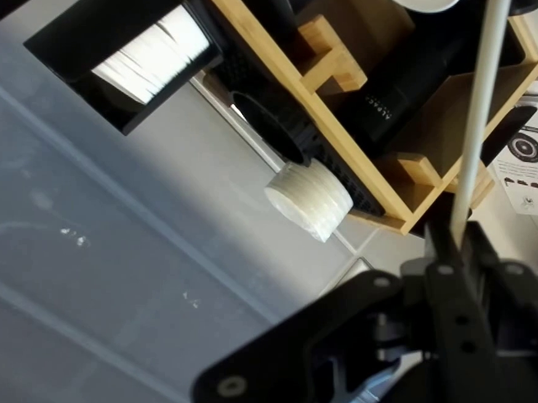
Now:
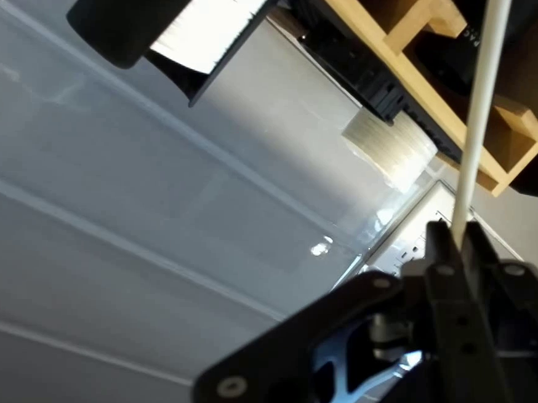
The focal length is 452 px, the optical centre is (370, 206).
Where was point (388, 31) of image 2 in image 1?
[303, 74]
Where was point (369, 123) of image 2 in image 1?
[289, 173]
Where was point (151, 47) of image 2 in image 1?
[97, 67]
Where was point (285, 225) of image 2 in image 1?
[205, 294]
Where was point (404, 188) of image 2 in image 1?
[325, 235]
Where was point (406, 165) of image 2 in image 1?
[324, 209]
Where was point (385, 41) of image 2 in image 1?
[301, 81]
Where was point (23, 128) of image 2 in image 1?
out of view
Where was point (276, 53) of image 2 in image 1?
[208, 125]
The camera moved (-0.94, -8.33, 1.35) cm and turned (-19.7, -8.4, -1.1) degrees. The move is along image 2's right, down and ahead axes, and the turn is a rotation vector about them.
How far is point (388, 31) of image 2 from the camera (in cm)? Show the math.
Match in image 1: (303, 74)
Lens distortion: small
With the camera's turn undone = (303, 74) rotated by (19.7, 8.4, 1.1) degrees = (369, -120)
Parallax in y = -120 − 31 = -151 px
Pixels from centre = -120 − 206 = -326 px
Depth = (focal length × move down − pixels from centre × move ahead) ÷ parallax = (452 × (-8.33) − (-326) × 1.35) ÷ (-151) = (-3765.16 − (-440.1)) ÷ (-151) = -3325.06 ÷ (-151) = 22.0 cm
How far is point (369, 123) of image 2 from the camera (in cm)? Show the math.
Match in image 1: (289, 173)
Lens distortion: small
With the camera's turn undone = (289, 173) rotated by (19.7, 8.4, 1.1) degrees = (355, 7)
Parallax in y = 7 − 123 = -116 px
Pixels from centre = 7 − 206 = -199 px
Depth = (focal length × move down − pixels from centre × move ahead) ÷ parallax = (452 × (-8.33) − (-199) × 1.35) ÷ (-116) = (-3765.16 − (-268.65)) ÷ (-116) = -3496.51 ÷ (-116) = 30.1 cm
